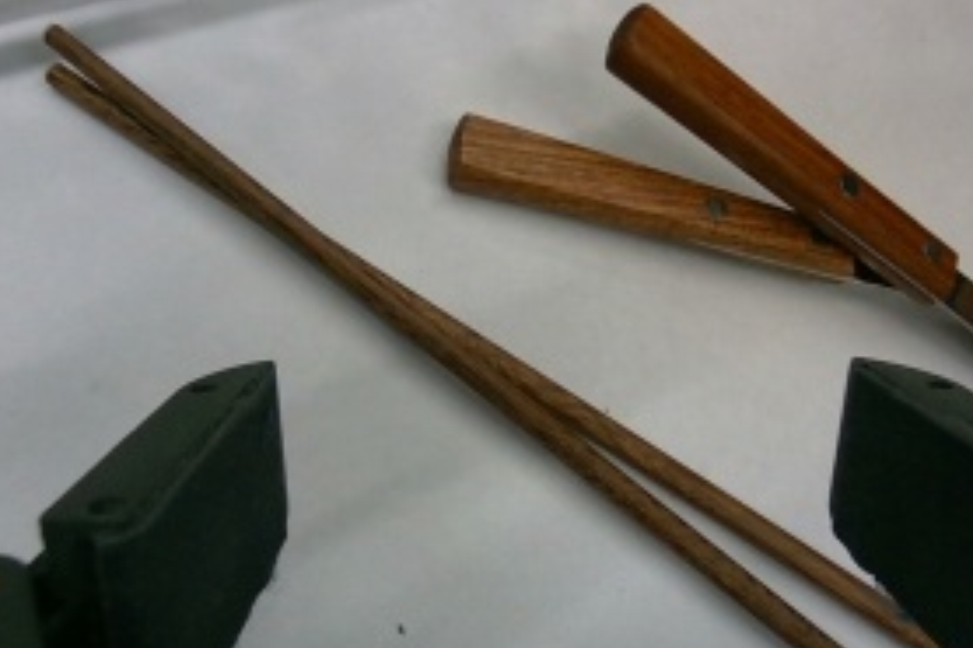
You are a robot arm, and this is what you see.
Report the depth value at the wooden handle at pixel (663,61). Use cm. A rough figure will do. Number only. Answer: 16
